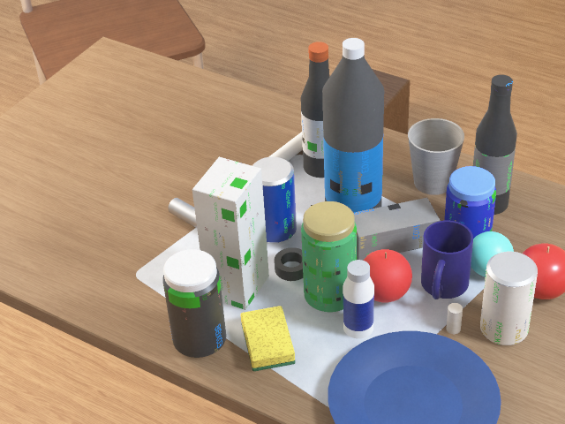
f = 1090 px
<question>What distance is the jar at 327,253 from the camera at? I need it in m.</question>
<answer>~1.5m</answer>
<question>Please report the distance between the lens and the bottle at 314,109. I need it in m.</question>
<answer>~1.7m</answer>
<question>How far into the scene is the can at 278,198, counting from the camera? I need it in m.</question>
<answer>~1.6m</answer>
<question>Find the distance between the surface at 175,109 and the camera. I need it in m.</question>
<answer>~1.9m</answer>
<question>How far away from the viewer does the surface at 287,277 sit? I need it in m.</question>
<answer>~1.6m</answer>
